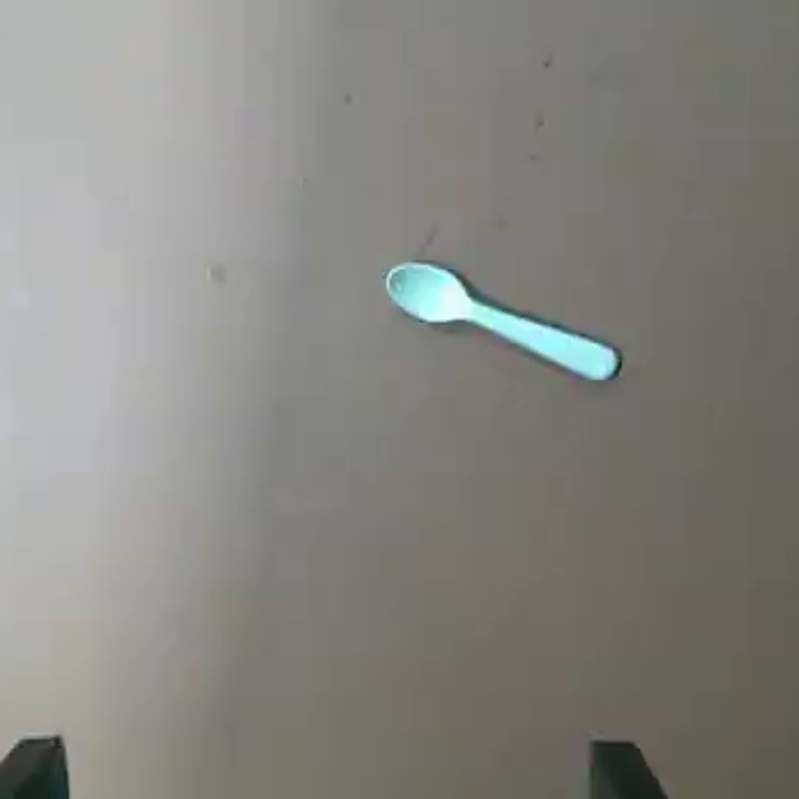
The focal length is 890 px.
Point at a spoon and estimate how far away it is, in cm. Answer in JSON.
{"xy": [424, 291], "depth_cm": 57.3}
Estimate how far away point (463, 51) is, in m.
0.54
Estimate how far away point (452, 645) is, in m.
0.64
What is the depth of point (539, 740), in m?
0.65
